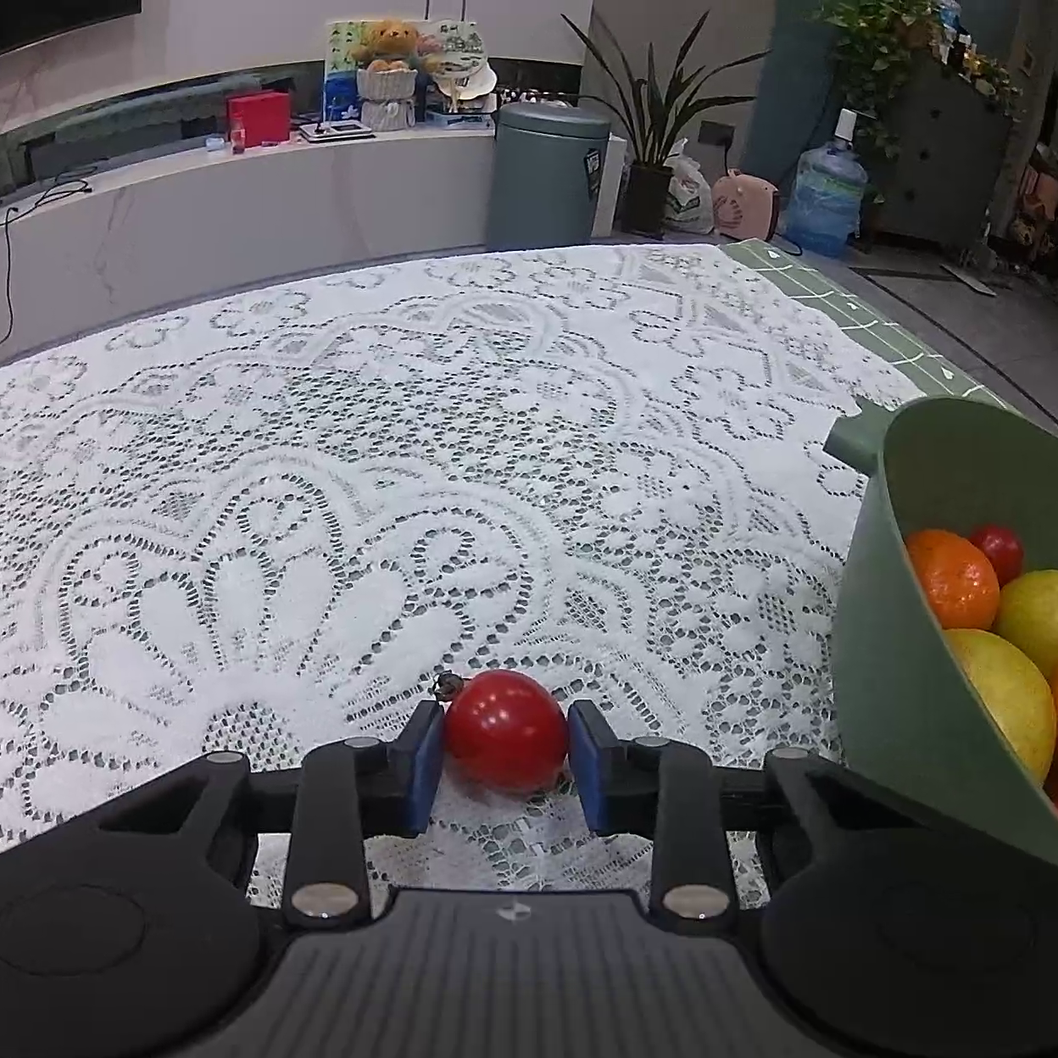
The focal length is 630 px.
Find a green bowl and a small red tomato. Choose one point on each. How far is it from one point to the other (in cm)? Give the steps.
Green bowl: pixel (878, 593), depth ≈ 13.1 cm
Small red tomato: pixel (504, 728), depth ≈ 14.9 cm
Offset in the image plane ≈ 9.4 cm
Depth offset = 14.9 − 13.1 = 1.8 cm
Total distance = √(offset in the image plane² + depth offset²) = √(9.4² + 1.8²) = 9.6 cm
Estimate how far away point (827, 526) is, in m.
0.249
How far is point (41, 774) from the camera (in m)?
0.143
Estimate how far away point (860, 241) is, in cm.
201.9
